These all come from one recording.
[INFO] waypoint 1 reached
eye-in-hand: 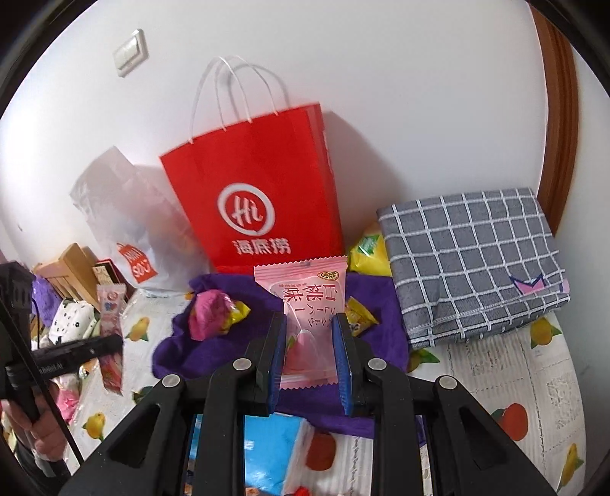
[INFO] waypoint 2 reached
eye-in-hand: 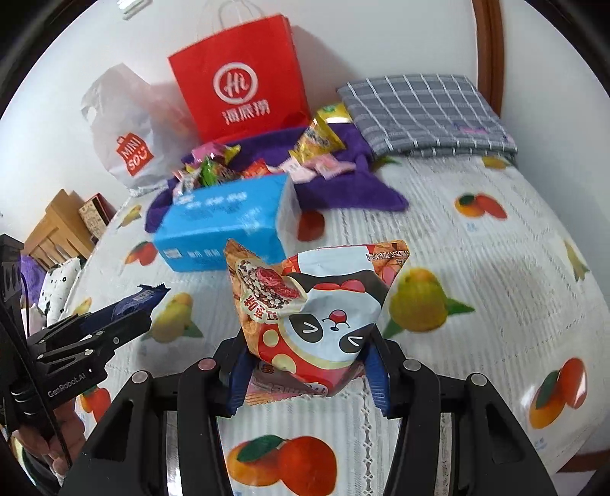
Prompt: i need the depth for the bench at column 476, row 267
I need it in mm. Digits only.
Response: 187

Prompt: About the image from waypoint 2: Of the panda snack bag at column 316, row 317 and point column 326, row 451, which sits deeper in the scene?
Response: point column 326, row 451

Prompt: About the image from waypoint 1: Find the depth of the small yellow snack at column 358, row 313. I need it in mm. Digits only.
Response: 280

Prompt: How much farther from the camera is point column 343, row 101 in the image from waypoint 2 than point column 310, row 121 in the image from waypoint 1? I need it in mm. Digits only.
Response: 152

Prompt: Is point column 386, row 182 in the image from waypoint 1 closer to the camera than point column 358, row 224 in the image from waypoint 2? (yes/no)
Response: No.

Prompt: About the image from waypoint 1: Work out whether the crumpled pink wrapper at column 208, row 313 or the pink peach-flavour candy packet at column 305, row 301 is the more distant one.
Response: crumpled pink wrapper

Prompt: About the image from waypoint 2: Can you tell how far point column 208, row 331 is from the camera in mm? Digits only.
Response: 200

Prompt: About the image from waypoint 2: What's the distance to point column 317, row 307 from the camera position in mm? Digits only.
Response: 81

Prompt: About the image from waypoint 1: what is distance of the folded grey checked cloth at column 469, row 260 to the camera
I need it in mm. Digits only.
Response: 296

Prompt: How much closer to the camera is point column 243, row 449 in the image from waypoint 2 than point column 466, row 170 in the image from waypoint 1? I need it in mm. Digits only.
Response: 196

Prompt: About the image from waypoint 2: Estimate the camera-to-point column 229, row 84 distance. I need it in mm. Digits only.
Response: 322

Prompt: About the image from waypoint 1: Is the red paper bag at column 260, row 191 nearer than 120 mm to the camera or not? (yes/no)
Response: No.

